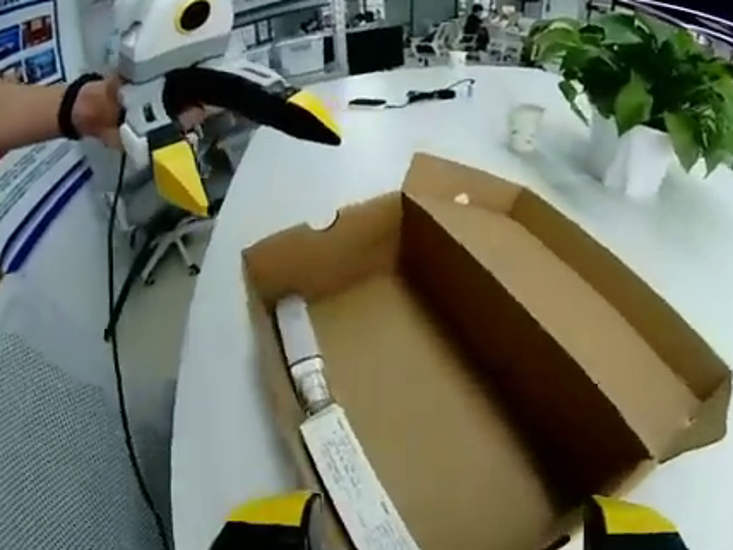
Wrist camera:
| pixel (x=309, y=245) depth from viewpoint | 317 millimeters |
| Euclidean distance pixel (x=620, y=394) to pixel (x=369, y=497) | 151 millimeters |
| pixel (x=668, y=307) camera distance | 223 millimeters |
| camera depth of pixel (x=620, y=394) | 156 millimeters |
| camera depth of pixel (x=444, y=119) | 756 millimeters |
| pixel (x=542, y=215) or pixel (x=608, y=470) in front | Pixel (x=608, y=470) |
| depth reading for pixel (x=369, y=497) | 158 millimeters |
